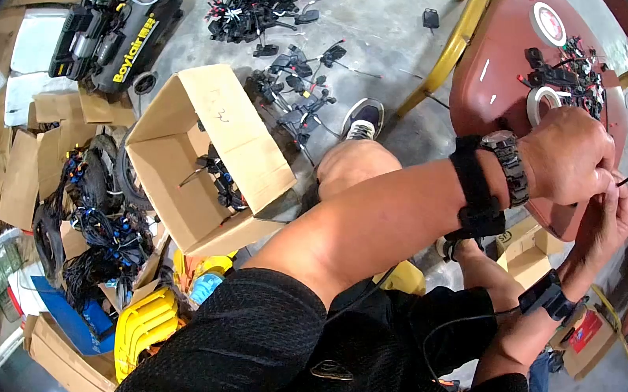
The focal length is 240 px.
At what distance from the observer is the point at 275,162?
58.3 centimetres

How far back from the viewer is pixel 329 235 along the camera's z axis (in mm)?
199

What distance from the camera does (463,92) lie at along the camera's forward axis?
241 mm

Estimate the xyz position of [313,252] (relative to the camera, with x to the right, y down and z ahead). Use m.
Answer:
(-0.001, 0.047, 0.198)

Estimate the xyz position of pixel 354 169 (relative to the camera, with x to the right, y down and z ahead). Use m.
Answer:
(0.044, -0.029, 0.261)

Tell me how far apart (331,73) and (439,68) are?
1.395 feet

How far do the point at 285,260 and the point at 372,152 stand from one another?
0.525 ft

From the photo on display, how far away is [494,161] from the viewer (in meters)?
0.150

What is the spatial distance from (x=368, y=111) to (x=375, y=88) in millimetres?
103

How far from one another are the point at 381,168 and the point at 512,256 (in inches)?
33.25

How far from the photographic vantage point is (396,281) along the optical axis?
49.2 centimetres

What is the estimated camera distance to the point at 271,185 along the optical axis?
0.559 m

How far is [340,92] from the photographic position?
68.0 centimetres

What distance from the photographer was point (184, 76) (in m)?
0.466

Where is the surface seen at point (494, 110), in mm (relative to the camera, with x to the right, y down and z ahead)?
(216, -103, 216)

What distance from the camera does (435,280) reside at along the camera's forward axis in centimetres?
80.2

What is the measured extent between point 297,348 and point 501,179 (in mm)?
196
